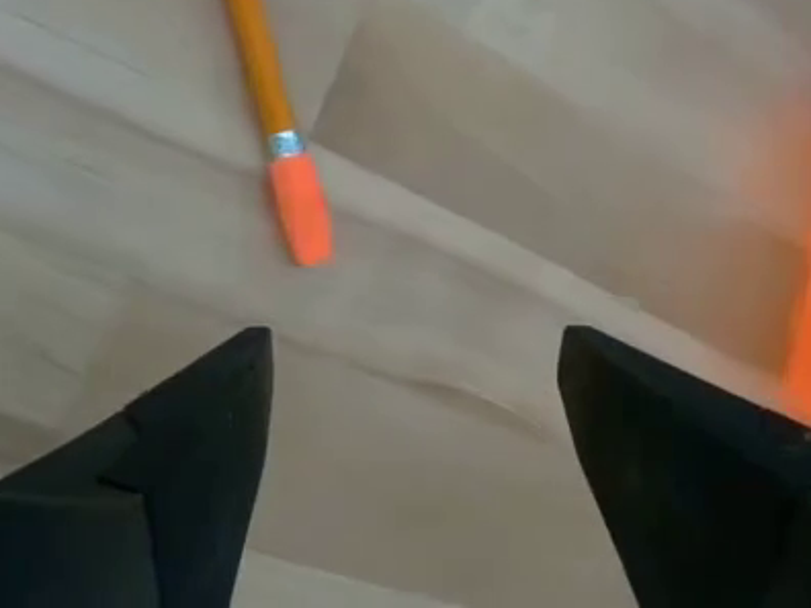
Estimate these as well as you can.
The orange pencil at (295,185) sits 64mm from the gripper's fingertips.
